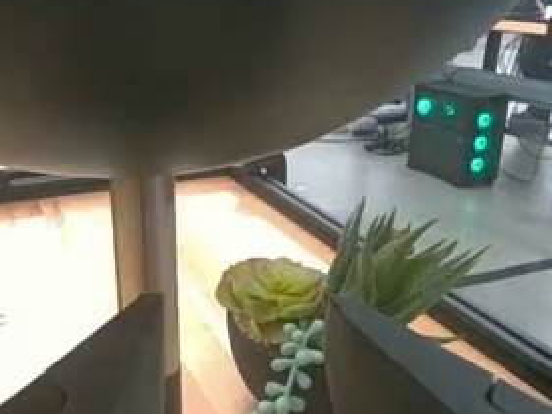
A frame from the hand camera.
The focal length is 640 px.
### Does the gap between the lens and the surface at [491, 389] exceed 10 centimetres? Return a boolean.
False

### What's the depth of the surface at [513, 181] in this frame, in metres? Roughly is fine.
Roughly 3.39 metres.

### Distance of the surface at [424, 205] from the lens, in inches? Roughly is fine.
About 120 inches.

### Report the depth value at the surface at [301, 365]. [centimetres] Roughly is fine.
It's 35 centimetres away.

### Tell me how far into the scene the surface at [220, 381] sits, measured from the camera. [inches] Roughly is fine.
Roughly 16 inches from the viewpoint.

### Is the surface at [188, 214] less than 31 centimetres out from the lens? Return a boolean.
False

